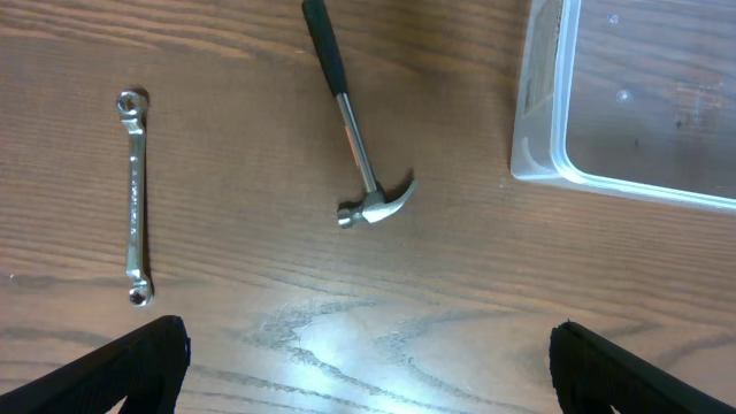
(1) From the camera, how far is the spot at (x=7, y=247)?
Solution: The depth is 29.1 cm.
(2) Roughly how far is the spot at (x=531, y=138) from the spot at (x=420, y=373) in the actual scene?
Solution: Approximately 19.4 cm.
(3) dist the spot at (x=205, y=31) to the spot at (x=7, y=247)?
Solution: Roughly 23.1 cm.
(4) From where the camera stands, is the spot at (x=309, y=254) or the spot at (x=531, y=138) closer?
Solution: That's the spot at (x=531, y=138).
